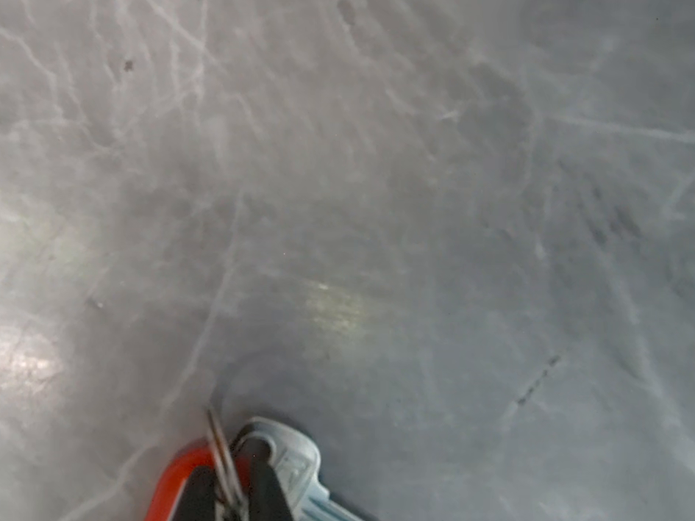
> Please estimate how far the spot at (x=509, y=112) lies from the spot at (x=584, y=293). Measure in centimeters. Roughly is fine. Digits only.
4
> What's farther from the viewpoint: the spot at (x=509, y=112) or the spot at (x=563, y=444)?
spot at (x=563, y=444)
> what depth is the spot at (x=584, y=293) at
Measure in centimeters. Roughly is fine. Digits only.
12
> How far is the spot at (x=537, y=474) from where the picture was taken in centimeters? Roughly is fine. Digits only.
13
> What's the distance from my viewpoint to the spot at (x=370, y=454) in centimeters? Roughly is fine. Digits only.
11
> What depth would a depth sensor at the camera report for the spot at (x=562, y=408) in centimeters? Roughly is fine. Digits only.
13
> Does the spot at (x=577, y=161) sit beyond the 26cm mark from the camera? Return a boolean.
False
